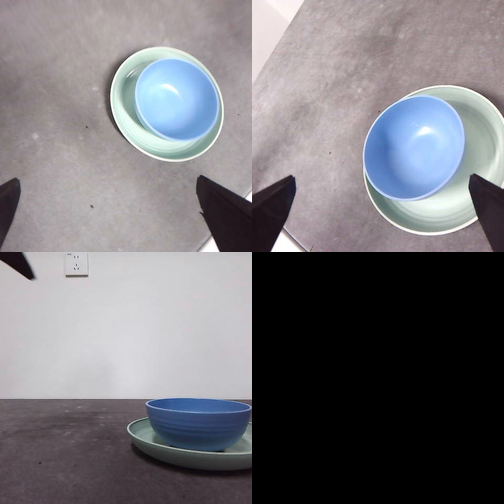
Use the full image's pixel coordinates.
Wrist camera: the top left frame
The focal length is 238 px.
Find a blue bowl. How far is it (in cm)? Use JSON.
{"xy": [176, 99], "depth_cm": 42.7}
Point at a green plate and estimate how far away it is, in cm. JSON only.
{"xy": [123, 100], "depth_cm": 40.5}
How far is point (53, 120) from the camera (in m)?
0.381
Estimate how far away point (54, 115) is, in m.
0.384
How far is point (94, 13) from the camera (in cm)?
44.6
